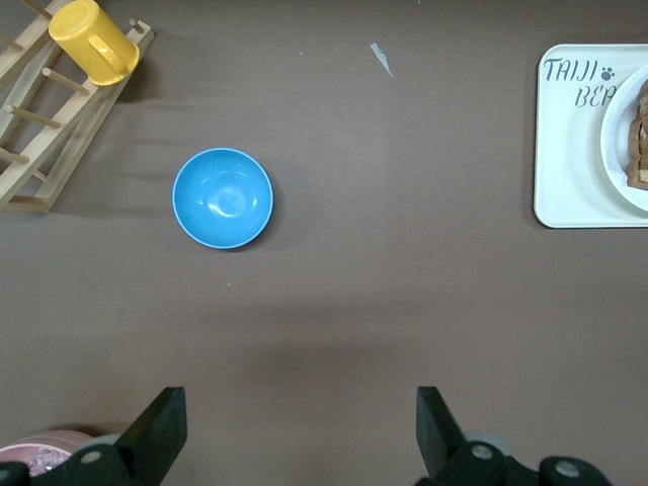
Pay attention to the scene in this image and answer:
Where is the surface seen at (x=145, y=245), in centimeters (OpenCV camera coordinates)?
(-26.9, -0.3, 57.8)

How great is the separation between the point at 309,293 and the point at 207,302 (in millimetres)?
154

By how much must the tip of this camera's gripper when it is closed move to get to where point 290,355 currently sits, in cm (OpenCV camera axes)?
(-4.6, 10.3, 43.2)

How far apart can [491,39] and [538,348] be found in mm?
469

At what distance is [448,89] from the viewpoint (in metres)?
0.57

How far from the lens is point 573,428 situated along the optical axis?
2.012 ft

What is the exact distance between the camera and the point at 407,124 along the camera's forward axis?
0.57 meters

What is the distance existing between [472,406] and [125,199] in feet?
2.01

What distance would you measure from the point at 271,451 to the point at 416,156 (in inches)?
19.78

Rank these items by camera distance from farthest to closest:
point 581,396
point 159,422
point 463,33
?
point 581,396 → point 463,33 → point 159,422

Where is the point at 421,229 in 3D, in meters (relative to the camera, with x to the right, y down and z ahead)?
(0.141, -0.027, 0.585)

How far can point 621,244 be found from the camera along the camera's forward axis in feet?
1.95

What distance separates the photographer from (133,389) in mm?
595

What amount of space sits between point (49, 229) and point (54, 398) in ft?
0.85

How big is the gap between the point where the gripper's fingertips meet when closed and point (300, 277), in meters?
0.42

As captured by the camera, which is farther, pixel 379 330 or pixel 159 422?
pixel 379 330

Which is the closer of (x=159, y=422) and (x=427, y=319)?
(x=159, y=422)

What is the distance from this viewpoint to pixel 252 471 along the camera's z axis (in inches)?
24.01

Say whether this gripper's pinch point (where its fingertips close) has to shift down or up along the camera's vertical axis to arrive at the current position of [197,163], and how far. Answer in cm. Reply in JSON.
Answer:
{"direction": "up", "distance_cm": 17.9}

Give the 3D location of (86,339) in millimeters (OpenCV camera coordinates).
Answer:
(-364, 139, 587)

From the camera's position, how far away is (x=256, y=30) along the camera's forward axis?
1.827ft

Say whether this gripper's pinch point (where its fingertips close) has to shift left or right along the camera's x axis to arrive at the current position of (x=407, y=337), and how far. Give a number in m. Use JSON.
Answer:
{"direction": "right", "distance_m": 0.133}

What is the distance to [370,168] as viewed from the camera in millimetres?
576

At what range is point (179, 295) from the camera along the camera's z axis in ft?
1.92

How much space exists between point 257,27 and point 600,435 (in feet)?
2.67

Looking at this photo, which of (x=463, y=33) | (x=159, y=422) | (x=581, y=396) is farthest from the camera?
(x=581, y=396)
